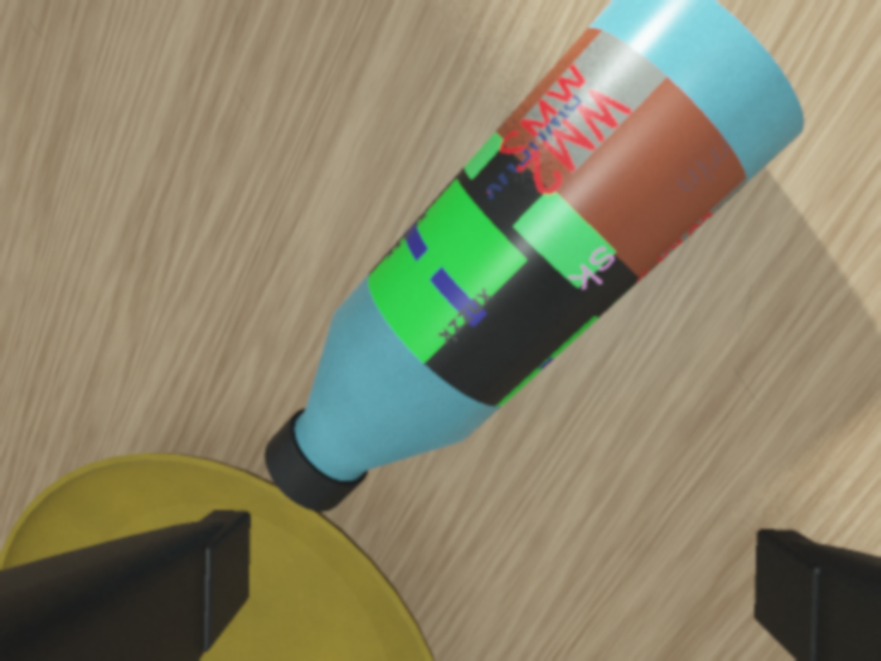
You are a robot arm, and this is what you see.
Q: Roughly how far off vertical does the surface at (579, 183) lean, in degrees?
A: about 90 degrees
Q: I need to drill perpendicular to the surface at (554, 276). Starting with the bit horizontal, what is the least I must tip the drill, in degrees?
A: about 67 degrees
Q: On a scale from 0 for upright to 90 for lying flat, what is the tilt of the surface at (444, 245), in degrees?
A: about 60 degrees
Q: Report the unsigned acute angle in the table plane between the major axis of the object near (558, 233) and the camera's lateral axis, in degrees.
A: about 46 degrees
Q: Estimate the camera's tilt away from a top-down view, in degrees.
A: about 18 degrees
